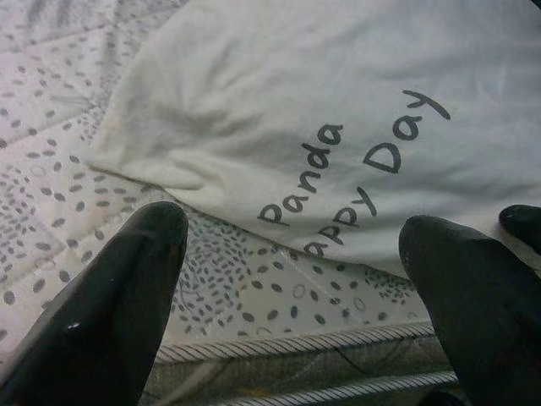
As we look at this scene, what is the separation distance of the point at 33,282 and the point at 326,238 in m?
0.189

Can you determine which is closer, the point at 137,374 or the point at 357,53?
the point at 137,374

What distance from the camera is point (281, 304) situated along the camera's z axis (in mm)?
243

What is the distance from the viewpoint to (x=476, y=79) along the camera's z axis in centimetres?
22.4

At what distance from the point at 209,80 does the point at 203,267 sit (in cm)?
12.9

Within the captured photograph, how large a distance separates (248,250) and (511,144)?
0.617 ft

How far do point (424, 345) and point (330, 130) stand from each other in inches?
7.24

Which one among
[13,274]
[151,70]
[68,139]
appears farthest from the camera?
[68,139]

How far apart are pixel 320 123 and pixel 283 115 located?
25 millimetres

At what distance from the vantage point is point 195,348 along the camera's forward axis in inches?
8.32

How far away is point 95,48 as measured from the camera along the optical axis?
1.110ft

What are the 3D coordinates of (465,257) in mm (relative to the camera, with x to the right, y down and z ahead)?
(41, 12, 74)

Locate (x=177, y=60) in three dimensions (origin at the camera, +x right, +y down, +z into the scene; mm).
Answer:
(-69, -99, 237)

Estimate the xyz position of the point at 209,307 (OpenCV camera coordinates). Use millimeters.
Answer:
(-44, 69, 227)

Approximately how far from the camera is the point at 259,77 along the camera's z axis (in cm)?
22.5

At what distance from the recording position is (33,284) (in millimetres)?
206

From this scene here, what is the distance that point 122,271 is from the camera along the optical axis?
0.066m

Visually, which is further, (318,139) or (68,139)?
(68,139)

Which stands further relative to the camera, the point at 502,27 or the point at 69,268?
the point at 502,27

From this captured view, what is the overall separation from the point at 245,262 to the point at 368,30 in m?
0.179

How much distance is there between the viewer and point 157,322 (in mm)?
79

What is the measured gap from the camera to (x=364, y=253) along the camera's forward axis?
0.249 m

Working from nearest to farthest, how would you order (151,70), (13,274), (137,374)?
1. (137,374)
2. (13,274)
3. (151,70)
